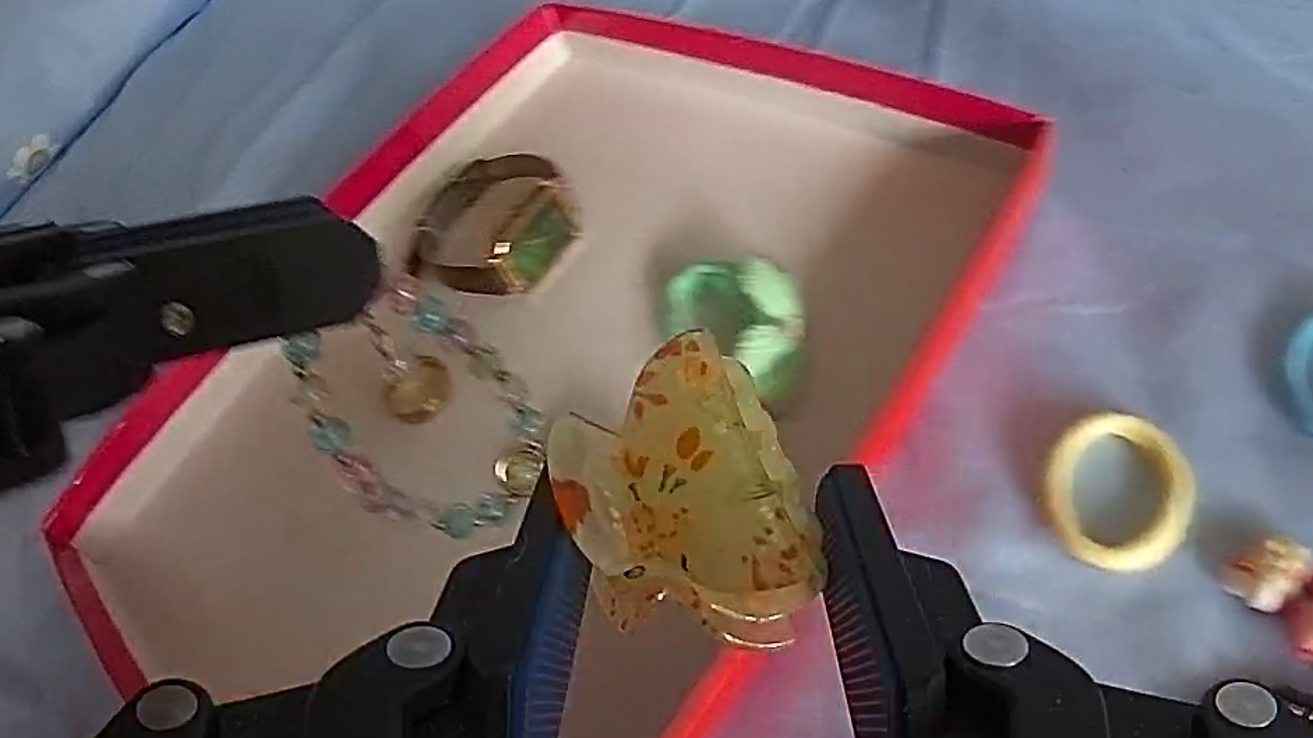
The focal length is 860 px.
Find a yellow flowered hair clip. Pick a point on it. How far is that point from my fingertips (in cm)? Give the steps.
Where the fingertips would meet: at (703, 498), depth ~ 12.9 cm
Yellow flowered hair clip: at (683, 504), depth ~ 11.1 cm
Forward = object depth - fingertip depth = 11.1 - 12.9 = -1.8 cm
Right of the fingertips ~ -0.3 cm
Down from the fingertips ~ -0.4 cm
Distance = sqrt(forward**2 + right**2 + down**2) = sqrt((-1.8)**2 + (-0.3)**2 + (-0.4)**2) = 1.9 cm
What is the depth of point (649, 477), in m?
0.115
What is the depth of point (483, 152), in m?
0.327
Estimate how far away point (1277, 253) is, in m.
0.206
